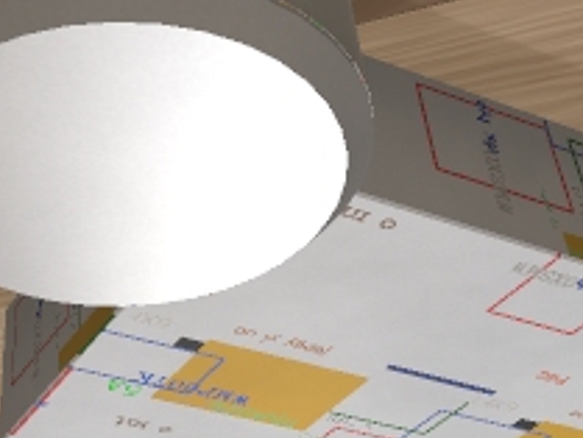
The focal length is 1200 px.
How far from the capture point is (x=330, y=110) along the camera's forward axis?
0.14 meters

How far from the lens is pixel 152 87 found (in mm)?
138

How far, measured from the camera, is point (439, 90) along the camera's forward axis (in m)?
0.32

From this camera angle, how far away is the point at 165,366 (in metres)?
0.34

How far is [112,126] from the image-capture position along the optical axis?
5.63 inches

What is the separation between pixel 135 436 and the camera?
370mm

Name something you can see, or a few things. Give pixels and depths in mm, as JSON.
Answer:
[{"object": "box", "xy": [470, 338], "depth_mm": 339}]

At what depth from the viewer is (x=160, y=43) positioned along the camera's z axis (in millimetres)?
132
